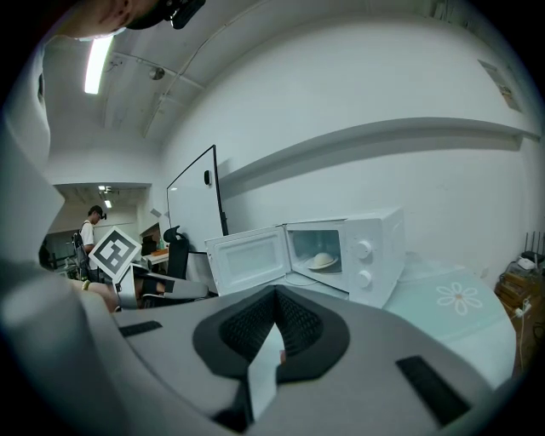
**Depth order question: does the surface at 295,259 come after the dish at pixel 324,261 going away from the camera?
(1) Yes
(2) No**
(1)

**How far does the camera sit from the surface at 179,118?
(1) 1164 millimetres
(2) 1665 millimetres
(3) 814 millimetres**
(2)

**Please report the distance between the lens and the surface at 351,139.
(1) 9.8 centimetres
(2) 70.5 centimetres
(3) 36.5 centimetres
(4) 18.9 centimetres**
(2)

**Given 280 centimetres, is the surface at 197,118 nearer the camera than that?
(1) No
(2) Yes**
(2)

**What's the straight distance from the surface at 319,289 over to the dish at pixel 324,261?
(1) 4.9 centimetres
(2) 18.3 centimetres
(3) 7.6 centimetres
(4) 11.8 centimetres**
(4)

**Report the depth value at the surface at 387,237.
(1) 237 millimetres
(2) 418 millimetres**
(1)

